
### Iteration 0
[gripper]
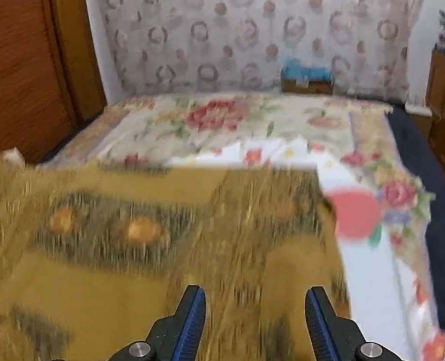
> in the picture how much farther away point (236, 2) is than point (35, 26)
0.79 m
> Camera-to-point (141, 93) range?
2.30 m
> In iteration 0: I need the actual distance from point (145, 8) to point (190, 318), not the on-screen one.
2.29 m

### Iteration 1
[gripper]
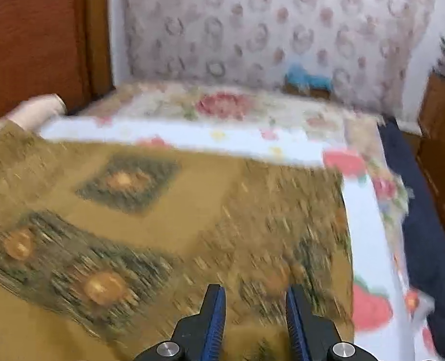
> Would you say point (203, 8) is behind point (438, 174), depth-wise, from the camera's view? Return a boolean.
True
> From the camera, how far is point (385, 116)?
1.97 m
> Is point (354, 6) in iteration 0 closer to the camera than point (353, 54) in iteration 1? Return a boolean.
True
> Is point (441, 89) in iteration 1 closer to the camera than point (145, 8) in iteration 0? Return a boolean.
True

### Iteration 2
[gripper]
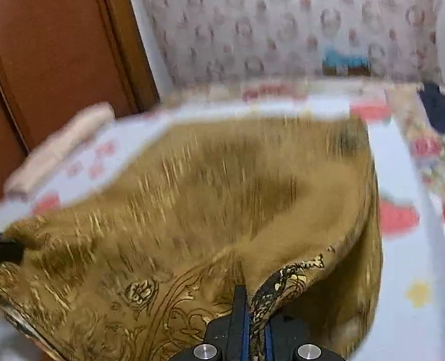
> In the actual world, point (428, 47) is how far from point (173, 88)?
2.08 m
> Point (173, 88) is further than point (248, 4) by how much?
0.64 m
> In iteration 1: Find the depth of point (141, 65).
2.28 m
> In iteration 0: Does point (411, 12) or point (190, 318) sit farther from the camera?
Point (411, 12)
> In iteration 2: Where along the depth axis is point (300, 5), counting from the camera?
1.78 m
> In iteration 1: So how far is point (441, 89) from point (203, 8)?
1.75 m
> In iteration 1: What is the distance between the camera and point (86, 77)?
1.36 m
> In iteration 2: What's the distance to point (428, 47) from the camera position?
1.57 m
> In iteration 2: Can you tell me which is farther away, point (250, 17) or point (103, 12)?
Point (250, 17)
